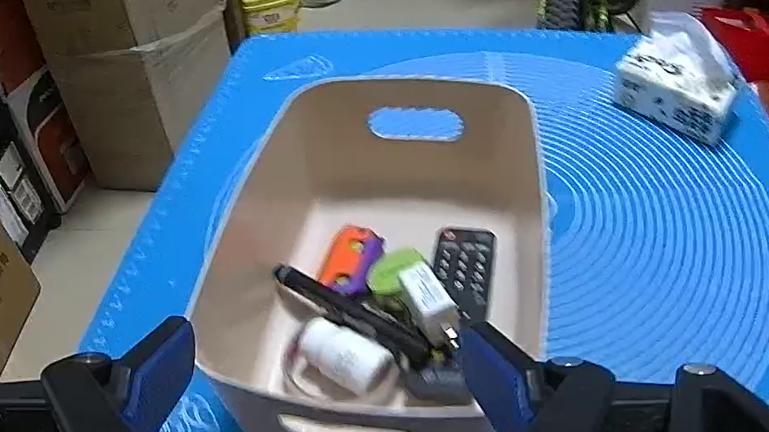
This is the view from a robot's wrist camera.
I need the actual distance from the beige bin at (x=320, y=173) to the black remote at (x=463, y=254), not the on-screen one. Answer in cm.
Approximately 15.6cm
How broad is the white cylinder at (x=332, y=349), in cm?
Approximately 3.7cm
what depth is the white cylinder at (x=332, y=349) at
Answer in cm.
Approximately 40.5cm
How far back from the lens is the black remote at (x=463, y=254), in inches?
Approximately 18.6in
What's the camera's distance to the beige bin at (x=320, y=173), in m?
Approximately 0.554m
